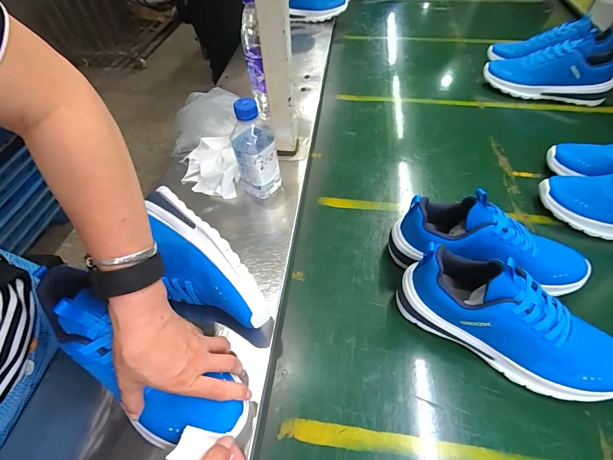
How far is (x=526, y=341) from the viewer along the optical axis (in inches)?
13.59

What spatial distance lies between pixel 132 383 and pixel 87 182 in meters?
0.180

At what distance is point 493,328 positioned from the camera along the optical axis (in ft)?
1.153

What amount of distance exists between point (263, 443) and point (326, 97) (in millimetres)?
693

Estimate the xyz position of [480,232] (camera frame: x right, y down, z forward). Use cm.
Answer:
(21.8, 0.3, 39.8)

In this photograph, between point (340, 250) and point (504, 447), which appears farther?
point (340, 250)

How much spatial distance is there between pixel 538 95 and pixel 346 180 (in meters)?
0.498

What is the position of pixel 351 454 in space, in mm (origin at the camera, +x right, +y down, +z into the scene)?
(49, 243, 345)

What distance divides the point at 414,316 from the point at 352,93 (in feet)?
1.888

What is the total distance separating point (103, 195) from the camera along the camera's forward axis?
250 mm

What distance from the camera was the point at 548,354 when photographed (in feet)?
1.128

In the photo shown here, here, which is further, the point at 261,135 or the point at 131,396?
the point at 261,135

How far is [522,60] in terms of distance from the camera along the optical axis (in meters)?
0.722

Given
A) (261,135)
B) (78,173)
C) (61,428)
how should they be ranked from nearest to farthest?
(78,173), (61,428), (261,135)

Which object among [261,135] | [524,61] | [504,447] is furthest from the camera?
[524,61]

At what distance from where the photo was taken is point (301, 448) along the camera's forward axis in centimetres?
34.9

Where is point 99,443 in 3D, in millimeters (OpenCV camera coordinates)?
(-286, 296, 442)

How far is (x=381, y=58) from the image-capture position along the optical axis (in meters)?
0.867

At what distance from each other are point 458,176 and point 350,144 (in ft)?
0.727

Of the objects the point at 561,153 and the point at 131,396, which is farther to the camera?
the point at 561,153

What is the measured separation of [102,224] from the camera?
255mm

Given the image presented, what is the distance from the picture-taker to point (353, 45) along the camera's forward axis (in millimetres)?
915

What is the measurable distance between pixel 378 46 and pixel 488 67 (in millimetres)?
298
